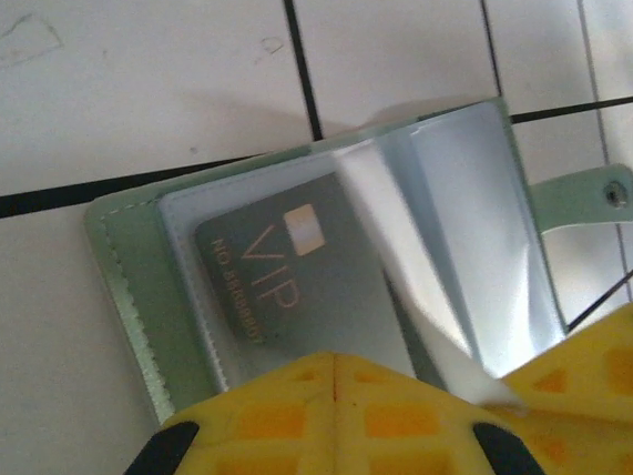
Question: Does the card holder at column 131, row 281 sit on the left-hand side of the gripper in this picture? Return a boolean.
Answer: true

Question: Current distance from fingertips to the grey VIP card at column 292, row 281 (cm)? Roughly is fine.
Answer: 2

